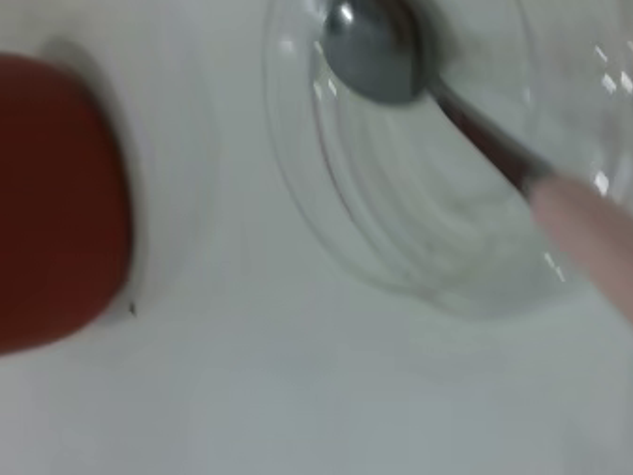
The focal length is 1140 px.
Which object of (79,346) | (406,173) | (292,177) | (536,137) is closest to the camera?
(536,137)

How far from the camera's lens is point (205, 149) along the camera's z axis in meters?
0.303

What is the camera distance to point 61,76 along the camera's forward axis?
0.346m

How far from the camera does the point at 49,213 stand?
320mm

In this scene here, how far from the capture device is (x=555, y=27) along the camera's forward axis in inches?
7.88

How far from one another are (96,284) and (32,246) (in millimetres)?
27

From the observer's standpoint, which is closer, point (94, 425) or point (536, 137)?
point (536, 137)

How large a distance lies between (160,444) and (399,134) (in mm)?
162

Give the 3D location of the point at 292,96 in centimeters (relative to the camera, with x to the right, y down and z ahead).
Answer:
(-0.6, -3.3, 26.7)

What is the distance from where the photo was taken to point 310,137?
264 millimetres

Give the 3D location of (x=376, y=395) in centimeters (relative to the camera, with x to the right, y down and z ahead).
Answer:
(1.4, 3.7, 26.3)

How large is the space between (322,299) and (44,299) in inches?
3.80

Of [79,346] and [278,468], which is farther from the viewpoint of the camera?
[79,346]

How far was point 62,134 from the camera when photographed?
0.328 metres

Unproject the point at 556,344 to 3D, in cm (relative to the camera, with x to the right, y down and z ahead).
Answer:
(4.5, 2.0, 21.5)

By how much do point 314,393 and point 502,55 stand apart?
0.355 feet

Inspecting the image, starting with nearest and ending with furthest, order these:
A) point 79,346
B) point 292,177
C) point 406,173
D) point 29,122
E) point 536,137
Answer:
point 536,137 → point 406,173 → point 292,177 → point 29,122 → point 79,346

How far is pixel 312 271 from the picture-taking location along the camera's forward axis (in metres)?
0.274

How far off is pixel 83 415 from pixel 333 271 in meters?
0.171

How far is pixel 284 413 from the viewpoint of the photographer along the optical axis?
0.974 ft

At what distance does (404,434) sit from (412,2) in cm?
9.6

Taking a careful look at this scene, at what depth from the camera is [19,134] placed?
321mm

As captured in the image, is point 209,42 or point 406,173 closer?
point 406,173
